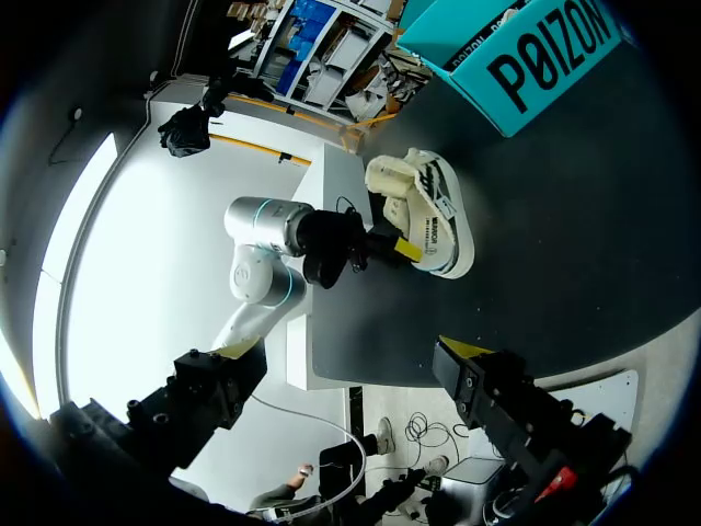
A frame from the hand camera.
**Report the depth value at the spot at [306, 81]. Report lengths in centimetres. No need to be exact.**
201

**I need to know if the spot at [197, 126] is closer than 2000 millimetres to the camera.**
Yes

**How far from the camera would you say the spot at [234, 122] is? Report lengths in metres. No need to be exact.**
1.76

